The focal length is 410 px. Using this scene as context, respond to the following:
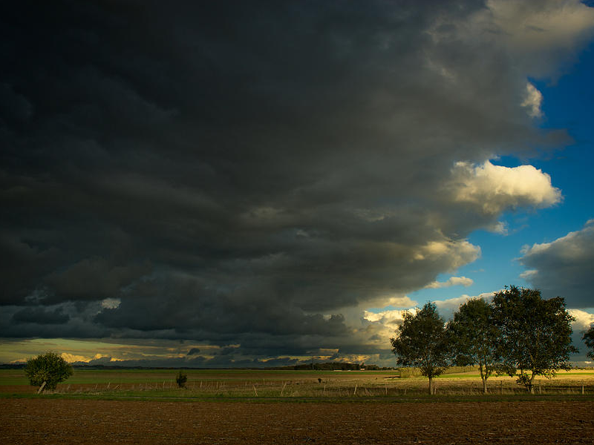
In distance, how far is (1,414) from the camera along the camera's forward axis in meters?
39.2

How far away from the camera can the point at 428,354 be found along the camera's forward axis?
64934 mm

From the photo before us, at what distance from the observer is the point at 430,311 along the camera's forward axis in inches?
2681

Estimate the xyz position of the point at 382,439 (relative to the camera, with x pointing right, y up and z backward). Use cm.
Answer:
(493, -1267, -2384)

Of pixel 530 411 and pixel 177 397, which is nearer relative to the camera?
pixel 530 411

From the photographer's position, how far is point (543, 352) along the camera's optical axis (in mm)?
62837

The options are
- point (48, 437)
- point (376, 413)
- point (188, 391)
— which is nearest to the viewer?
point (48, 437)

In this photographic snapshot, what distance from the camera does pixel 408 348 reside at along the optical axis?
6533 centimetres

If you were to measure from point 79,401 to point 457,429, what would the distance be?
163 feet

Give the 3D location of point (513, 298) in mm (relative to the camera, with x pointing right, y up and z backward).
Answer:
(35582, -12535, -68063)

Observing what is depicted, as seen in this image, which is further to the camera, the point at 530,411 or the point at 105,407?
the point at 105,407

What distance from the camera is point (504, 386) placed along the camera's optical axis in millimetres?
75777

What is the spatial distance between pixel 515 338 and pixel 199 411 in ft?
168

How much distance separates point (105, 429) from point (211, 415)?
35.8 feet

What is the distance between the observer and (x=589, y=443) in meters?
21.7

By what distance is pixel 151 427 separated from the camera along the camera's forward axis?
3056cm

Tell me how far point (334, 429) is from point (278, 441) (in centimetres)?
585

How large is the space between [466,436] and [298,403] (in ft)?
99.8

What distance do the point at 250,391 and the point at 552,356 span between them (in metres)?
50.4

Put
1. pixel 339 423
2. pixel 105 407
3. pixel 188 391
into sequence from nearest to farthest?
1. pixel 339 423
2. pixel 105 407
3. pixel 188 391

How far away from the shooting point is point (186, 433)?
27572 millimetres

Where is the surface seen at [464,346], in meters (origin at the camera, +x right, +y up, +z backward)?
(29.90, -22.27, -73.69)

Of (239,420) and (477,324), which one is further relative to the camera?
(477,324)
